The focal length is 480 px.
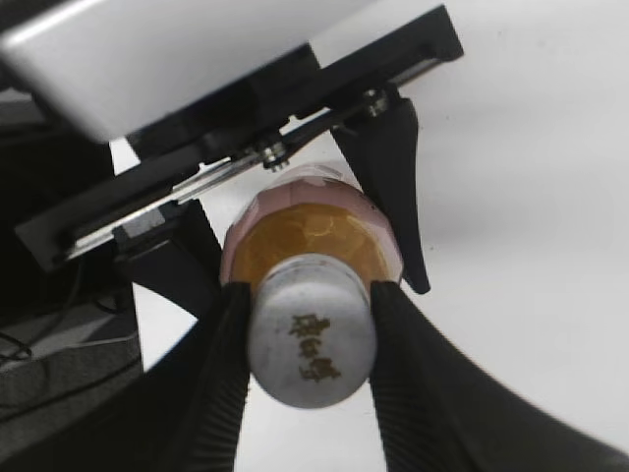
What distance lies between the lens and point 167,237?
0.156 meters

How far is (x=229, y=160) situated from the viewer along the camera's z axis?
173 millimetres

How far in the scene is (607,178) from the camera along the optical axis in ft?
1.062

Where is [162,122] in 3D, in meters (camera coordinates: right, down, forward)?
(-0.045, -0.028, 0.141)

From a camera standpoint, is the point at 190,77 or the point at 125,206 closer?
the point at 190,77

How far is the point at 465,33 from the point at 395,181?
0.189 m

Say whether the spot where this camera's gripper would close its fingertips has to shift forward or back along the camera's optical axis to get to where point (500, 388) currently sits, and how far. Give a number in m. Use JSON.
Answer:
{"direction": "back", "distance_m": 0.046}

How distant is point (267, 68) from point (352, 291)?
0.233 feet

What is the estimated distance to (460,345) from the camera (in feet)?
1.105

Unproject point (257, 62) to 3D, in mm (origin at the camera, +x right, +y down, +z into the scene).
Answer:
(-10, -28, 86)

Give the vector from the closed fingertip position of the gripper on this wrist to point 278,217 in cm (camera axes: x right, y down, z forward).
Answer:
(-1.1, -2.6, 2.9)

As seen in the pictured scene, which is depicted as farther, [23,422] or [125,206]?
[23,422]

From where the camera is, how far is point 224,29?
0.081 m

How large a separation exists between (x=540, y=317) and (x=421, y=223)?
10.6 centimetres

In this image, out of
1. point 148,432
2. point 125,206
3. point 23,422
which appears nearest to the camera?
point 148,432

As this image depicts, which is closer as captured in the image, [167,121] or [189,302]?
[167,121]

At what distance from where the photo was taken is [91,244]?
171 millimetres

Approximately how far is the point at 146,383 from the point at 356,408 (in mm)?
291

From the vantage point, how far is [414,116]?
0.528ft

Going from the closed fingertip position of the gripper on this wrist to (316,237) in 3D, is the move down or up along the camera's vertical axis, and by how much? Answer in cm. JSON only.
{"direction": "up", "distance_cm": 2.0}

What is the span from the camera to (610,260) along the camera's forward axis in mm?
331

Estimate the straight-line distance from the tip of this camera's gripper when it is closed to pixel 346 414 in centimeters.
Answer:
24.8

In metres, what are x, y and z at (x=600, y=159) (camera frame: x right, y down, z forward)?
(0.188, -0.039, 0.322)

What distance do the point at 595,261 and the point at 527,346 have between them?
0.074 metres

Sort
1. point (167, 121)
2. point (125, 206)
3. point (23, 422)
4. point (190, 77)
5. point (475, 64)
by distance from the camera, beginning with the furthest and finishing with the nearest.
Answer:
point (23, 422) > point (475, 64) > point (125, 206) > point (167, 121) > point (190, 77)

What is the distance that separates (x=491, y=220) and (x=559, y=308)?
0.256 ft

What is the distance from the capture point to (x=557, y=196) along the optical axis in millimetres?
325
